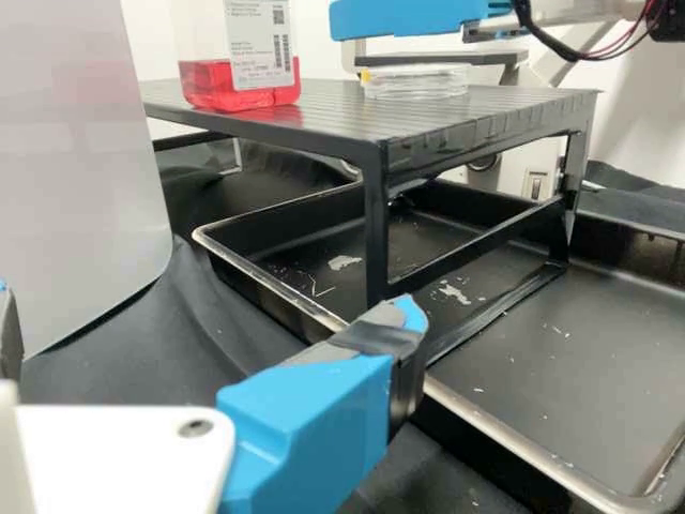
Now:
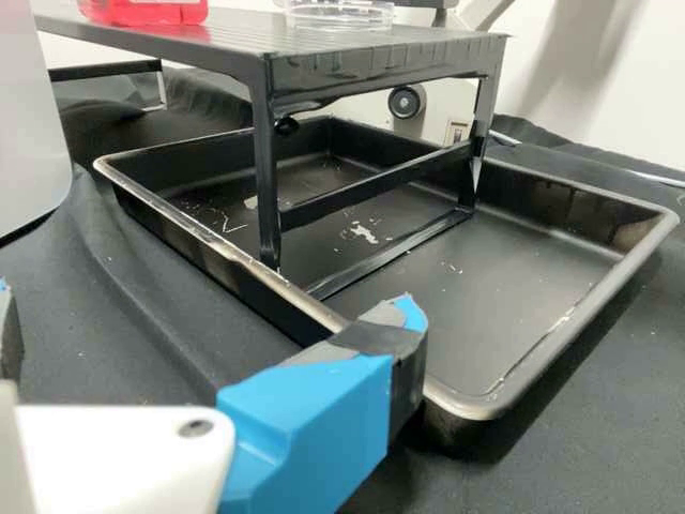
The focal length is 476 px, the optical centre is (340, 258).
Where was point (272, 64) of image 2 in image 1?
[387, 149]
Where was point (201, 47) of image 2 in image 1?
[310, 134]
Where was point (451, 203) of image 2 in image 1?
[541, 258]
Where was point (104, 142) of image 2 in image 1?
[193, 210]
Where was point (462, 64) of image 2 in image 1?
[556, 124]
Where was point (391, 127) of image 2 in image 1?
[467, 180]
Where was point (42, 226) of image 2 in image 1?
[146, 296]
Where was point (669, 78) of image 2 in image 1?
out of view
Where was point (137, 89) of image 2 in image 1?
[214, 154]
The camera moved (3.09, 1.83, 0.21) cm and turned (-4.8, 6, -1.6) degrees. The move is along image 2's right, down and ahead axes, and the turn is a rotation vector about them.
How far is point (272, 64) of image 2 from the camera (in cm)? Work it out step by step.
In image 1: (387, 149)
Lens distortion: small
Without the rotation = (387, 149) rotated by (4.8, -6, 1.6) degrees = (341, 107)
Shift in x = 341 − 272 = 69 px
Pixels from centre = 341 − 340 = 1 px
Depth = (focal length × move right − pixels from centre × move ahead) ÷ shift = (476 × 3.09 − 1 × 0.21) ÷ 69 = (1470.84 − 0.21) ÷ 69 = 1470.63 ÷ 69 = 21.3 cm
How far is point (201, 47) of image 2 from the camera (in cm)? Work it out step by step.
In image 1: (310, 134)
Lens distortion: small
Without the rotation = (310, 134) rotated by (4.8, -6, 1.6) degrees = (262, 87)
Shift in x = 262 − 201 = 61 px
Pixels from centre = 262 − 340 = -78 px
Depth = (focal length × move right − pixels from centre × move ahead) ÷ shift = (476 × 3.09 − (-78) × 0.21) ÷ 61 = (1470.84 − (-16.38)) ÷ 61 = 1487.22 ÷ 61 = 24.4 cm
